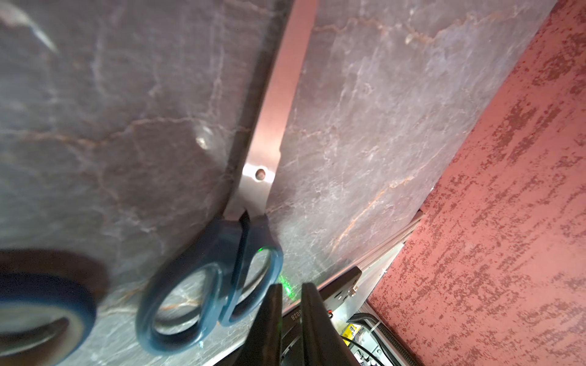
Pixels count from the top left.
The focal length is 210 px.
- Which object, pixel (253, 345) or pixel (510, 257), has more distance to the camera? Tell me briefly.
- Pixel (510, 257).
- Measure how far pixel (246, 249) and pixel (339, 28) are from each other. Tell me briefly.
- Roughly 3.4 inches.
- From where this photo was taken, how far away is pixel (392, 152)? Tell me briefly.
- Approximately 6.2 inches.
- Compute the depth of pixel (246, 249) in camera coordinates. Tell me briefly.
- About 3.4 inches.
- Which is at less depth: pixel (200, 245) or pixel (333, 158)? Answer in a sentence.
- Pixel (200, 245) is nearer the lens.
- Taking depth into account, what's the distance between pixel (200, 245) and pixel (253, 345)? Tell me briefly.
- Roughly 1.5 inches in a straight line.
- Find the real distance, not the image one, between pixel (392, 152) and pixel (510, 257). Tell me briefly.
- Best guess: 12.8 inches.
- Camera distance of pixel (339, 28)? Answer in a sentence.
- The depth is 2.8 inches.
